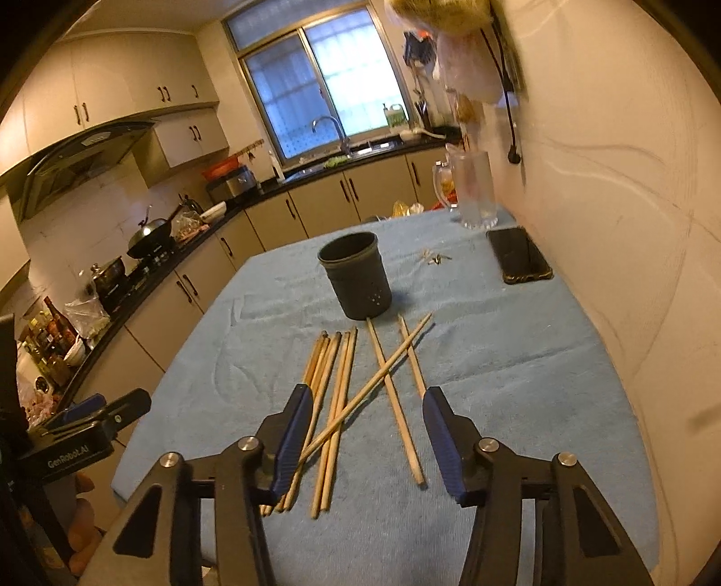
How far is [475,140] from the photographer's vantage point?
942 mm

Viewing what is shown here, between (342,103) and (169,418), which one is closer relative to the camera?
(169,418)

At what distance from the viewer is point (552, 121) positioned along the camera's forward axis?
332 millimetres

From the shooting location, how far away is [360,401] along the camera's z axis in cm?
27.3

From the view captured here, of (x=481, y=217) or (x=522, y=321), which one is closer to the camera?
(x=522, y=321)

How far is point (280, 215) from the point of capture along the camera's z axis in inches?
63.68

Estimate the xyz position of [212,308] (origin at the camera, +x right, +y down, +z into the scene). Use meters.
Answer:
(-0.360, -0.025, 0.582)

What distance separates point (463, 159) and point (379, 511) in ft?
1.704

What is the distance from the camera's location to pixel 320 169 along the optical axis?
1425 millimetres

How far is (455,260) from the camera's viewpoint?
42.7 centimetres

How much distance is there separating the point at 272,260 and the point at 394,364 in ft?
1.644

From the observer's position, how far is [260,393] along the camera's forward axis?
1.079ft

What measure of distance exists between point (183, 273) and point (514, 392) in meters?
1.375

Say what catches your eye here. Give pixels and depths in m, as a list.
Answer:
- dark cup (358,282): 0.345 m
- chopsticks (343,406): 0.277 m

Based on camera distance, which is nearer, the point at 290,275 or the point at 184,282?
the point at 290,275

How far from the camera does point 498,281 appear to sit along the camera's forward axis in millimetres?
359

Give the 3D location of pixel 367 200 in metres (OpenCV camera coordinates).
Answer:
(0.011, -0.679, 1.500)

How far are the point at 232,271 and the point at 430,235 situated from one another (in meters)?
1.316
